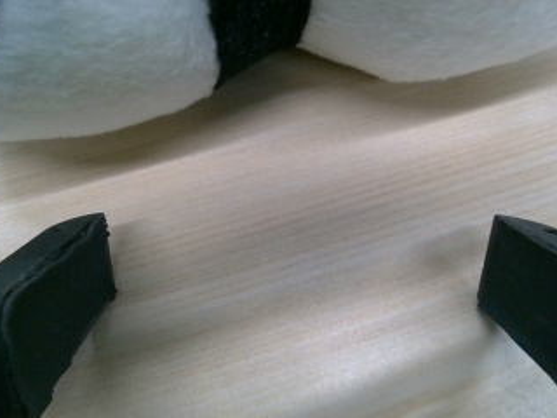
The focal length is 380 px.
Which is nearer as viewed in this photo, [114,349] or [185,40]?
[185,40]

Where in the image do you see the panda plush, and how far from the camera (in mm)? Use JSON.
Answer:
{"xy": [154, 44], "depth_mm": 69}

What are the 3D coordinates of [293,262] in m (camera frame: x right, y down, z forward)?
(0.004, 0.015, 0.106)

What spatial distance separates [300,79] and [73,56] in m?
0.084

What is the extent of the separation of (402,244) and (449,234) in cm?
1.4

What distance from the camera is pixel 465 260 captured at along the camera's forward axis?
4.26 inches

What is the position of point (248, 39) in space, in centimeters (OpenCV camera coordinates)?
(-0.7, -3.9, 8.6)

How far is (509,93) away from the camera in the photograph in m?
0.133

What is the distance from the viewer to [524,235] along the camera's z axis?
7.6 cm

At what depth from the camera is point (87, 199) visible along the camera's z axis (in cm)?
11.1

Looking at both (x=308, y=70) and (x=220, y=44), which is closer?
(x=220, y=44)

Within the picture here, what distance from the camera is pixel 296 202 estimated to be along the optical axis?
113mm

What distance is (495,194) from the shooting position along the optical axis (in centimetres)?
11.7

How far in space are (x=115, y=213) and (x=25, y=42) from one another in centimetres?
5.8

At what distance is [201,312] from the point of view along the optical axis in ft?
0.328

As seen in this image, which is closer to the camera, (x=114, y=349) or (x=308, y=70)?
(x=114, y=349)

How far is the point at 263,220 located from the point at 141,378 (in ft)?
0.172

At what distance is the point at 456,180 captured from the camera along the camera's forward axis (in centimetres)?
11.9
